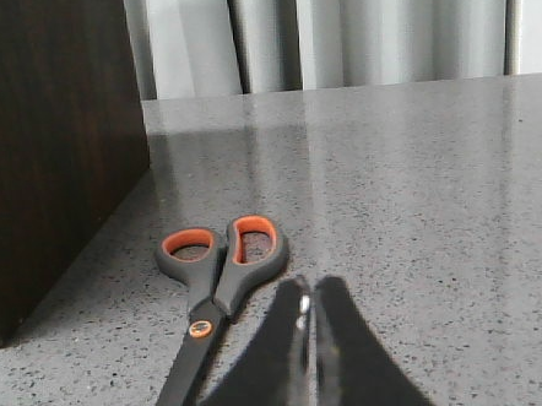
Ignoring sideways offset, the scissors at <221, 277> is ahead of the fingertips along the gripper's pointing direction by 7 in.
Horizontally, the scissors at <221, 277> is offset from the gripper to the left.
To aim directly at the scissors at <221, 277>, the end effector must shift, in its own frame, down.
